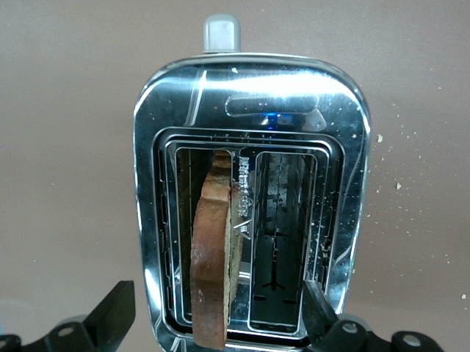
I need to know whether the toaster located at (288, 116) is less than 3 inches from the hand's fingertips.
no
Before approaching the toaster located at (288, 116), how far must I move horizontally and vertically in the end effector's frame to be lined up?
1.6 inches to the right; 3.8 inches up
